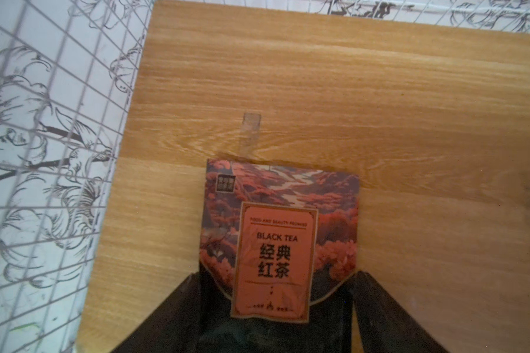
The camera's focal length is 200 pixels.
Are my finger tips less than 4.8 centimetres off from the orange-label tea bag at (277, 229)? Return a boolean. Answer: true
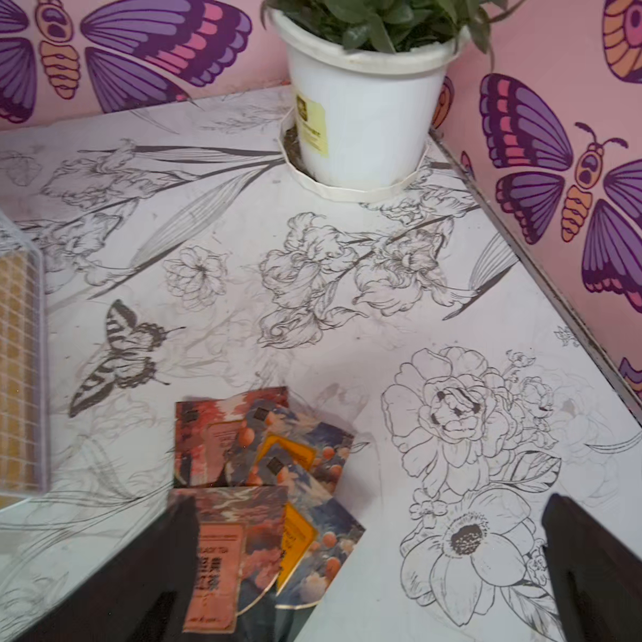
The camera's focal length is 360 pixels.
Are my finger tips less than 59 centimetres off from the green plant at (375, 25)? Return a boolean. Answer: true
